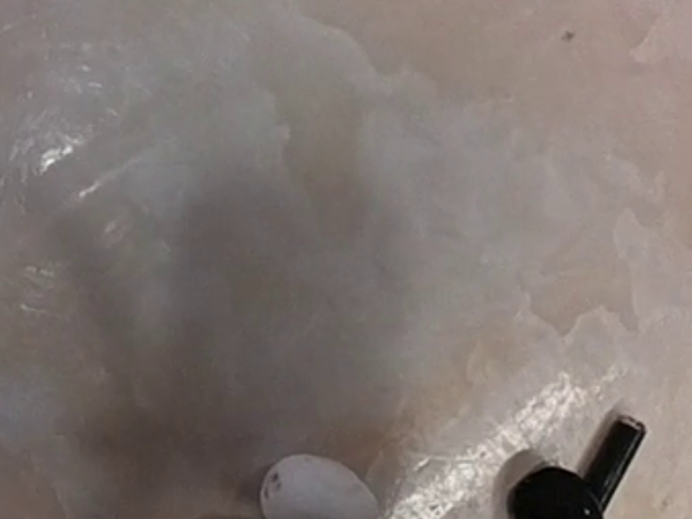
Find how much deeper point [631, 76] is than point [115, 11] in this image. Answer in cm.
2.3 centimetres
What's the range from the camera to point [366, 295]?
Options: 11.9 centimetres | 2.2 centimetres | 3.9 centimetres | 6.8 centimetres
11.9 centimetres
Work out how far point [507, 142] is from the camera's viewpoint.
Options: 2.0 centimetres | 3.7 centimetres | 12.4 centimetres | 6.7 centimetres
12.4 centimetres
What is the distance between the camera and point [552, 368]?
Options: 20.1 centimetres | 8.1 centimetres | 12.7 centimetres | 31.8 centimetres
12.7 centimetres
